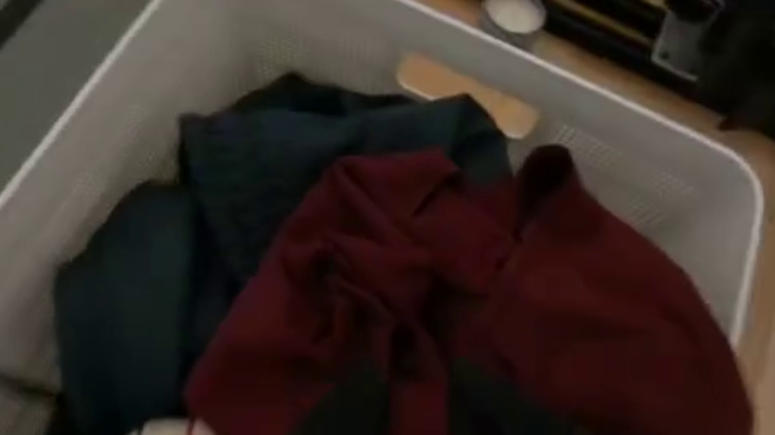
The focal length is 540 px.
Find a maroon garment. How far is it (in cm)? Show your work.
Pixel: (424, 272)
Edges: (192, 375), (702, 303)
Size in the image = √((702 − 192)² + (375 − 303)²) = 515 px
Actual size ≈ 19.3 cm
Distance = focal length × actual size / size in the image = 540 × 19.3 / 515 = 20.2 cm
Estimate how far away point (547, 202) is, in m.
0.215
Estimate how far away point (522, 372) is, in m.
0.191
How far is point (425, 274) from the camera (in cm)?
20.9
